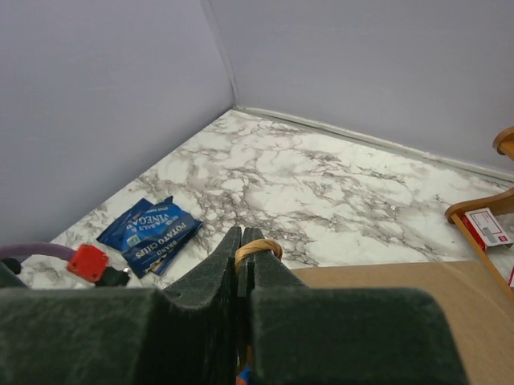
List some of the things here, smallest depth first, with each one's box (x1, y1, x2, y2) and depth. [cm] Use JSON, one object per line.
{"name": "red and white box", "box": [461, 208, 513, 251], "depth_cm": 48.4}
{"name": "blue snack packet", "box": [122, 197, 202, 278], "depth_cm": 59.6}
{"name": "blue snack packet", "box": [96, 198, 153, 251], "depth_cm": 65.8}

